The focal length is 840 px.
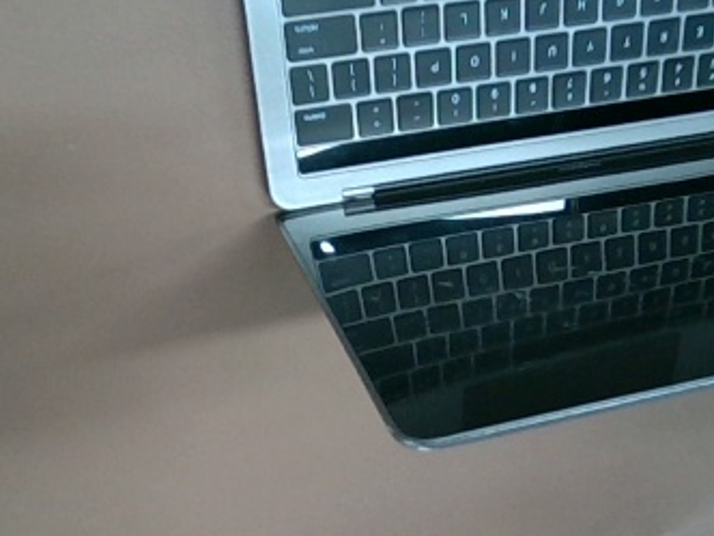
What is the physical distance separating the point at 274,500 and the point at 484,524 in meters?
0.132

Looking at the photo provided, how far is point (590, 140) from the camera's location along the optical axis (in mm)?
415

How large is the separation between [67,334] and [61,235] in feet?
0.161

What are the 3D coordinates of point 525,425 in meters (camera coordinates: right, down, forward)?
(0.042, 0.039, 0.207)

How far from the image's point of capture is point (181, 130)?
1.213ft

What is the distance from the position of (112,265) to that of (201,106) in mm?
84

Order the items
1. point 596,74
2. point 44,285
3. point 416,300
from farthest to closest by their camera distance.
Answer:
point 596,74
point 44,285
point 416,300

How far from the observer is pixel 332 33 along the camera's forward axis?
1.203ft

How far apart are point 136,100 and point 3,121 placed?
0.056 m

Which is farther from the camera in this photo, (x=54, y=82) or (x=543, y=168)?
(x=543, y=168)

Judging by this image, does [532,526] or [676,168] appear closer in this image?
[676,168]

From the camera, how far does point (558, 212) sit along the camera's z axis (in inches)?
13.99

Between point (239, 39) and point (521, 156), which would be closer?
point (239, 39)

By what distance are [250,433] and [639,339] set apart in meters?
0.243

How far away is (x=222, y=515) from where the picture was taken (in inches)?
17.49

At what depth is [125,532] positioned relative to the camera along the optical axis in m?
0.432

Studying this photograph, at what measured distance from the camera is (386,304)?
279 millimetres

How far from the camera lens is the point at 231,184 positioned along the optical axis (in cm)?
38.3

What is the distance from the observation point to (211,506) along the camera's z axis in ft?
1.444

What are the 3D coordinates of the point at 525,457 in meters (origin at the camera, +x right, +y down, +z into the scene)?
(0.098, 0.111, 0.483)

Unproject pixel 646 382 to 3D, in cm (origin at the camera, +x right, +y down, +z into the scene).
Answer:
(7.5, 3.0, 21.8)

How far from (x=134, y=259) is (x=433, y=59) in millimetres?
163

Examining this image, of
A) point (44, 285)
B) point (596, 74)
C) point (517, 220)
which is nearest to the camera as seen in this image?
point (517, 220)
